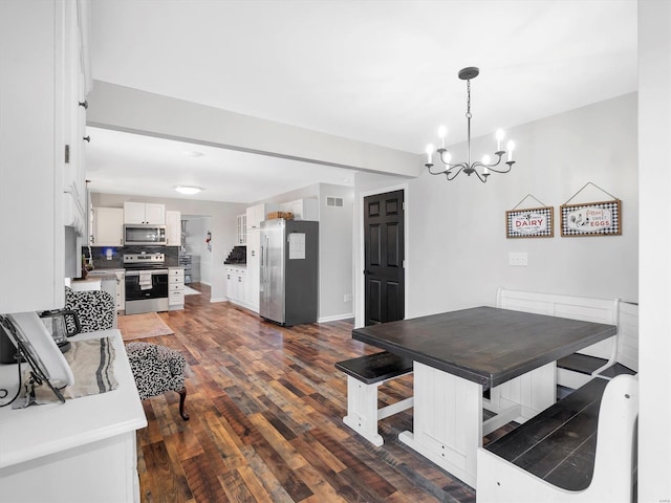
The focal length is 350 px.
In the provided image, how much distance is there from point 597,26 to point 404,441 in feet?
8.39

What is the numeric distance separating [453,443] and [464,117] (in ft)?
8.23

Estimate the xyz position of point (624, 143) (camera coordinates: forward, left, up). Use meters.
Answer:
(2.54, -2.11, 0.79)

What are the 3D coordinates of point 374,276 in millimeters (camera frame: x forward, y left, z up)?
(4824, -546, -342)

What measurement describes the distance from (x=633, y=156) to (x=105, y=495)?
11.4 ft

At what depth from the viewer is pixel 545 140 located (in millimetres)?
2984

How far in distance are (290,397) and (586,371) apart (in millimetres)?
2200

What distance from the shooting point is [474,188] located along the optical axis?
350cm

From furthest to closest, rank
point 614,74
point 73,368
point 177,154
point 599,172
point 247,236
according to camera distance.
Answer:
point 247,236, point 177,154, point 599,172, point 614,74, point 73,368

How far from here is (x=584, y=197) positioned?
2760 millimetres

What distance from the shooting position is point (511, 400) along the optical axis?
265 centimetres

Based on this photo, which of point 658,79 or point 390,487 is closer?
point 658,79

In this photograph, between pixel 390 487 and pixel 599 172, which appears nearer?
pixel 390 487

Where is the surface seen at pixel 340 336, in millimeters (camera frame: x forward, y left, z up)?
(4863, -66, -1196)

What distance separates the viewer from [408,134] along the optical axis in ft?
11.2

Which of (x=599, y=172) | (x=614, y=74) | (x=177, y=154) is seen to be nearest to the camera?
(x=614, y=74)

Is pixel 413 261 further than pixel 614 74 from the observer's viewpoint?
Yes

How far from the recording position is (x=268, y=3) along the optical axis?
1.58 metres

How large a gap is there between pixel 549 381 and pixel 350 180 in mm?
4039

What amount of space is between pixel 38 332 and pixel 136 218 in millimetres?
6509

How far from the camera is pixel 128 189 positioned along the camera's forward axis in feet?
21.1

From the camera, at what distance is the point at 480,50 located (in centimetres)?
196

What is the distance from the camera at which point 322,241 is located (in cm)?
582
